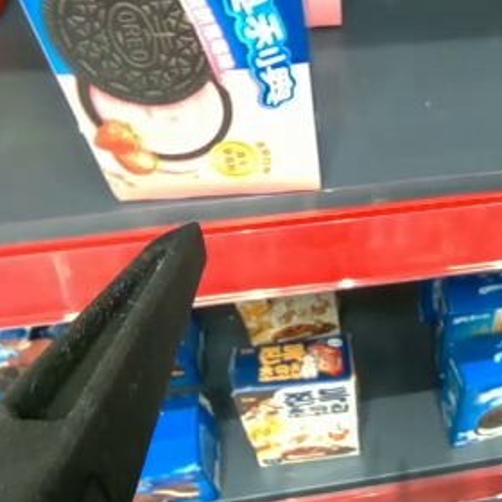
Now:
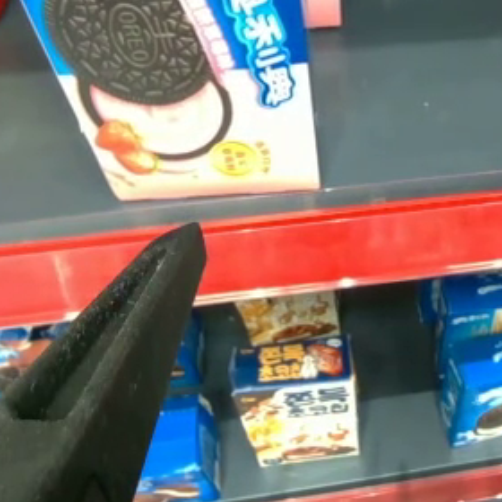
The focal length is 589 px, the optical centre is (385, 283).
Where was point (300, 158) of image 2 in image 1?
[301, 159]
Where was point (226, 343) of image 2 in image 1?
[227, 343]
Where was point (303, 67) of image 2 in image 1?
[304, 66]
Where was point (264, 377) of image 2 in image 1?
[264, 377]
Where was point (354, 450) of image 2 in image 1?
[354, 450]
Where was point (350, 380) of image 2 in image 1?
[350, 380]
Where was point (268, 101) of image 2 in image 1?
[268, 101]
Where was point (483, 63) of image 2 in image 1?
[484, 62]
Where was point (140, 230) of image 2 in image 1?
[140, 230]
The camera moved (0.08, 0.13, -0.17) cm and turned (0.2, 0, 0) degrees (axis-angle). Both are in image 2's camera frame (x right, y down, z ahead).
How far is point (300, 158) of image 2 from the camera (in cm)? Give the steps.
Same point in image 1: (301, 159)
Lens distortion: small
Corrected for the turn = (301, 159) rotated by (-0.2, 0, 0) degrees = (301, 161)
Disparity in y = 161 - 158 = 3 px, too small to triangulate
Estimated depth ≈ 26.5 cm
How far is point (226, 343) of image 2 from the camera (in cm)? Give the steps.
Same point in image 1: (227, 343)
Lens distortion: small
Corrected for the turn = (227, 343) rotated by (-0.2, 0, 0) degrees = (227, 345)
Disparity in y = 345 - 343 = 2 px, too small to triangulate
Estimated depth ≈ 68.2 cm
